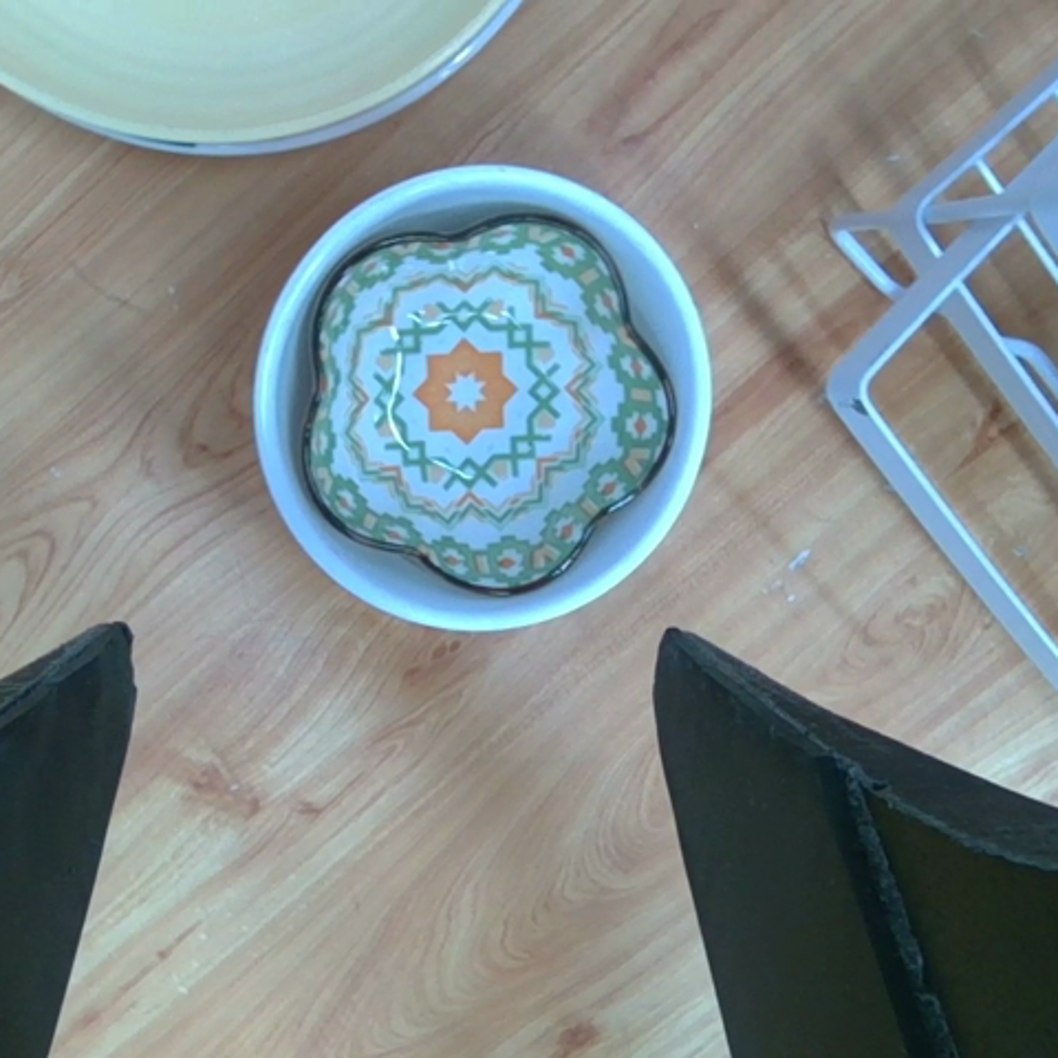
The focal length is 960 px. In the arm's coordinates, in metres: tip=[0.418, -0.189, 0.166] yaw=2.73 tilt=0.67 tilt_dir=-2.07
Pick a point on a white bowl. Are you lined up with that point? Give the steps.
White bowl: at (448, 199)
Spot straight below the gripper: (371, 523)
Gap right in the image ≈ 0.019 m
Gap up in the image ≈ 0.082 m
Image right, in the arm's axes = (cos(yaw), sin(yaw)) = (cos(2.73), sin(2.73)) = (-0.916, 0.400)
Image up, in the arm's axes = (-sin(yaw), cos(yaw)) = (-0.400, -0.916)
Move = gap right * image right + gap up * image up = 0.019 * (-0.916, 0.400) + 0.082 * (-0.400, -0.916) = (-0.050, -0.068) m
Target = tip + move = (0.418, -0.189) + (-0.050, -0.068) = (0.368, -0.257) m
Distance to move = sqrt((-0.050)^2 + (-0.068)^2) = 0.084 m
Lined up (within 0.02 m)? 0.084 >= 0.02, so no
